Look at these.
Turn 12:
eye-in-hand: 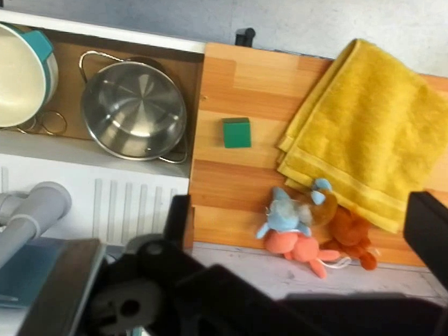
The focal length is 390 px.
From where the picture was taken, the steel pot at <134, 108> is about 20.3 inches away.
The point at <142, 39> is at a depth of 17.5 inches.
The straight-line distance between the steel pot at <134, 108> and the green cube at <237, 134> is 6.0 inches.
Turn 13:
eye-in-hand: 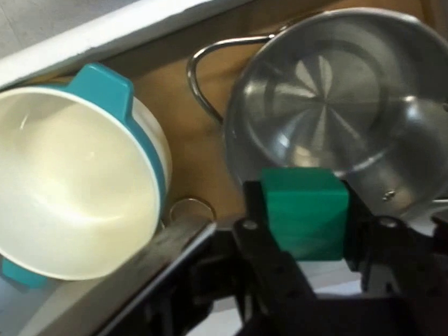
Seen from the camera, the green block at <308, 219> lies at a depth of 5.6 inches.
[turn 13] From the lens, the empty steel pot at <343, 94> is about 9.1 inches away.
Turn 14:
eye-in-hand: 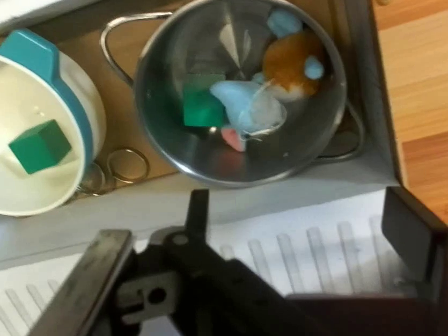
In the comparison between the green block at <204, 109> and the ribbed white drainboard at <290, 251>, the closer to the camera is the ribbed white drainboard.
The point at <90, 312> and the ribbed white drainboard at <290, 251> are 6.8 inches apart.
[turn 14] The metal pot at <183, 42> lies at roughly 10.4 inches from the camera.
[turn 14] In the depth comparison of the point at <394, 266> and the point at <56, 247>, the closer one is the point at <394, 266>.
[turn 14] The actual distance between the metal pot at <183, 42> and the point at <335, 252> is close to 6.6 inches.
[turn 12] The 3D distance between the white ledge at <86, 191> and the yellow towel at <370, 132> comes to 13.6 inches.
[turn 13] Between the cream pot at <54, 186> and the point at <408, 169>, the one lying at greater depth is the cream pot at <54, 186>.
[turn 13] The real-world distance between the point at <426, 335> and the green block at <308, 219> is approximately 2.8 inches.
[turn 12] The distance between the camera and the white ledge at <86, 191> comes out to 19.1 inches.
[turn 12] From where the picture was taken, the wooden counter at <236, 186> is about 19.1 inches away.
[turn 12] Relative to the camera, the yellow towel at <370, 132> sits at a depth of 17.6 inches.
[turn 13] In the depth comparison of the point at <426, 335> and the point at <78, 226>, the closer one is the point at <426, 335>.
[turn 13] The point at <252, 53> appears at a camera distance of 10.0 inches.
